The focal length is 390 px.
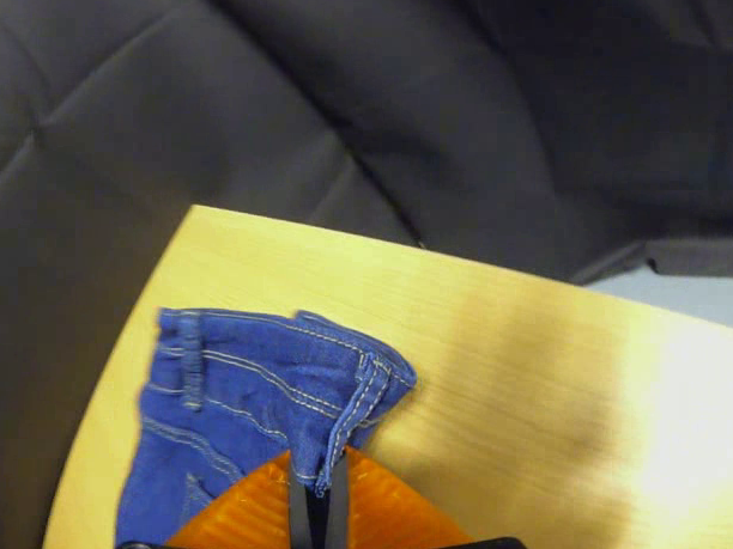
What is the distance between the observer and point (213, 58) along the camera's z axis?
394 mm

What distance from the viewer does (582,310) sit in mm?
169

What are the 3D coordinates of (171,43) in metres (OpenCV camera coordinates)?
(-0.219, -0.324, 0.343)

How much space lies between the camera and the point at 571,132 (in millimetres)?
480

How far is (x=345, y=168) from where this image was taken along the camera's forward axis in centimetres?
62.9

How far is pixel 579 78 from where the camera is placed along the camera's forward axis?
39.2cm

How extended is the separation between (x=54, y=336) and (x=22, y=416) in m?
0.127

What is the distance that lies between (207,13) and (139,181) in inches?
10.94

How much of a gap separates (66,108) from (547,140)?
631 mm

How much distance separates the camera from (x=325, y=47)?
1.420 feet

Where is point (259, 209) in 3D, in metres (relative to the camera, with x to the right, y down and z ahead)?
(-0.151, -0.106, 0.527)

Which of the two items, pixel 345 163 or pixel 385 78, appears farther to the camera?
pixel 345 163

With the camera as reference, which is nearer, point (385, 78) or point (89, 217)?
point (89, 217)

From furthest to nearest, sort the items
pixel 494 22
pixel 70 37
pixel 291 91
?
1. pixel 291 91
2. pixel 494 22
3. pixel 70 37

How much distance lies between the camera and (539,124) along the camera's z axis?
491 mm

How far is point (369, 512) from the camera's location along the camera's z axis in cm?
9.1

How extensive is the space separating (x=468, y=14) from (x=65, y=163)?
500 mm
